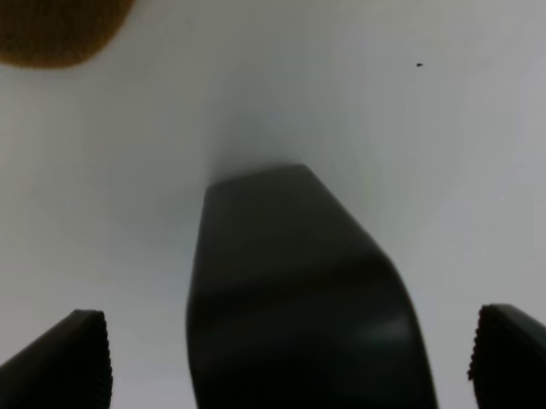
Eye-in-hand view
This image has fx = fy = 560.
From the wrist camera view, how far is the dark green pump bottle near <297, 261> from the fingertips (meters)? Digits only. 0.036
